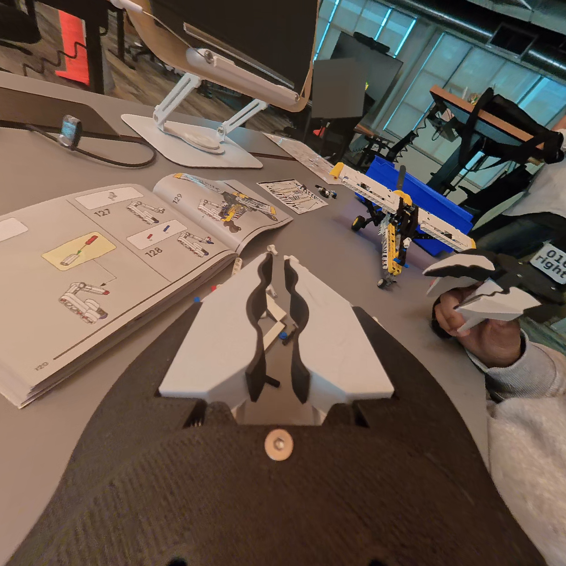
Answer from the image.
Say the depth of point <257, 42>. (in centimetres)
Its depth is about 33 centimetres.

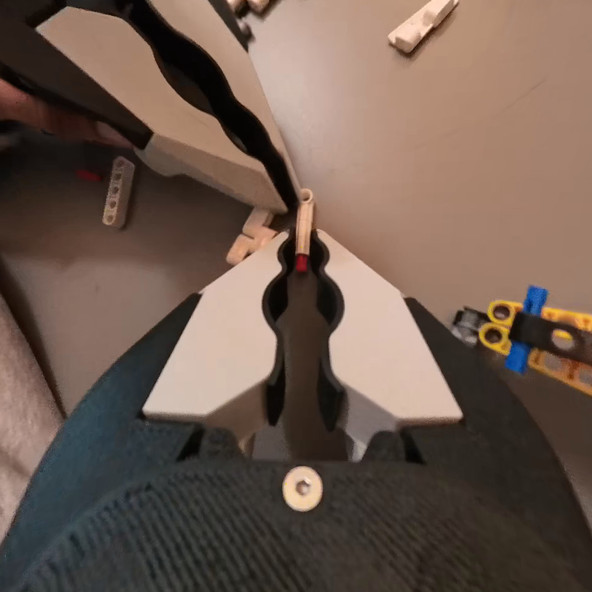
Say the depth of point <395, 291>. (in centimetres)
Its depth is about 10 centimetres.

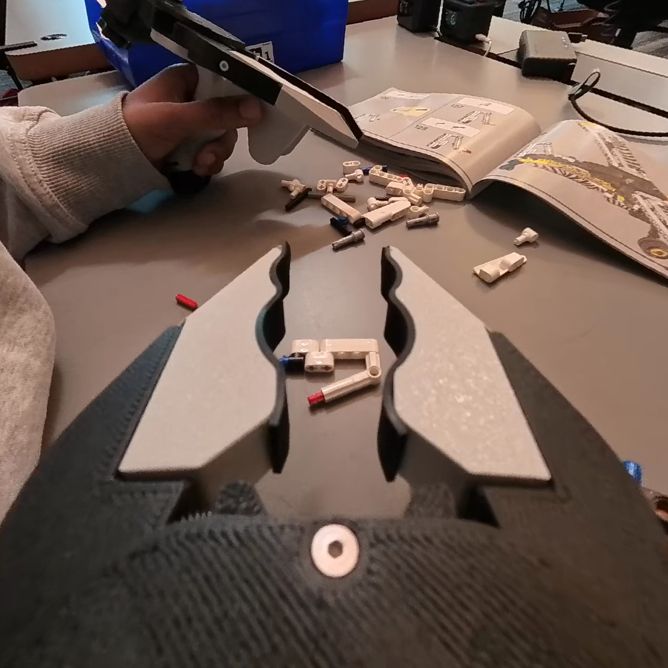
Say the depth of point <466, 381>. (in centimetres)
Its depth is about 8 centimetres.

